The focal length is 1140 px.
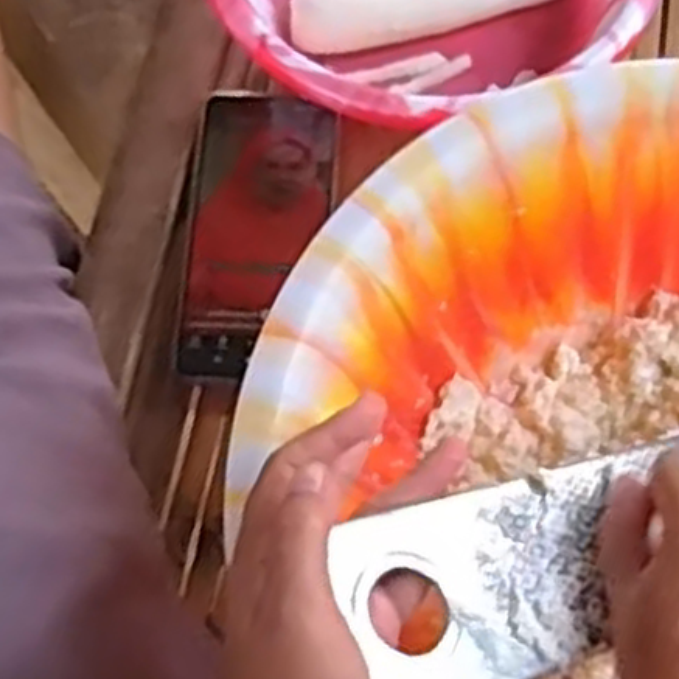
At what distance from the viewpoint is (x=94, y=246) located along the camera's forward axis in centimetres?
64.4

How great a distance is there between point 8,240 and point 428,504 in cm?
27.8

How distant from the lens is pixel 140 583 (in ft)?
1.630

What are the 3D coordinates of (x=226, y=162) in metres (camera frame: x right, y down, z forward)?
(-0.063, -0.101, 0.656)

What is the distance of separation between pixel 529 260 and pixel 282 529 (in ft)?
0.806

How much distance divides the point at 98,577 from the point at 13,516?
41mm

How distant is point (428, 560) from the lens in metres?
0.430

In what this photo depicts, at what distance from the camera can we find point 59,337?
22.57 inches

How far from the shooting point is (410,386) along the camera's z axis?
0.571m

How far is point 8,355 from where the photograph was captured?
1.799 feet

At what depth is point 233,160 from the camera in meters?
0.658

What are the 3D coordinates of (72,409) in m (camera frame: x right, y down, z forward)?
(-0.117, 0.029, 0.543)

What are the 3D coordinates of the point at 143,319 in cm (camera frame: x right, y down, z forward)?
(-10.1, -1.2, 63.3)

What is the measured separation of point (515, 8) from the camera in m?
0.678

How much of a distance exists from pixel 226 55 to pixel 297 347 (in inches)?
10.37

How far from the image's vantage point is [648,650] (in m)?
0.406
